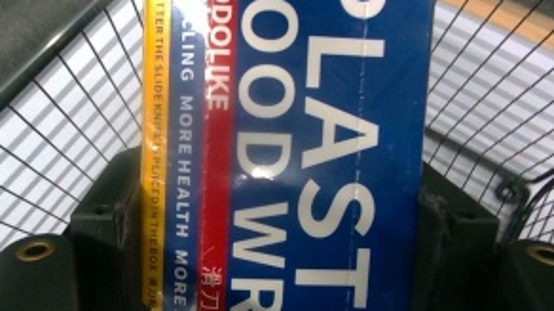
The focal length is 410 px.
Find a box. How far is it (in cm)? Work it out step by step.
Location: (287, 29)
Opposite edges: (142, 154), (419, 159)
Span in pixels = √((419 − 142)² + (159 − 154)²) = 277 px
True span ≈ 4.5 cm
Depth = focal length × true span ÷ span in pixels = 410 × 4.5 ÷ 277 = 6.7 cm
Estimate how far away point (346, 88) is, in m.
0.065
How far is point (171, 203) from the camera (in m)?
0.068
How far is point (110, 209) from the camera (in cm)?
6.4
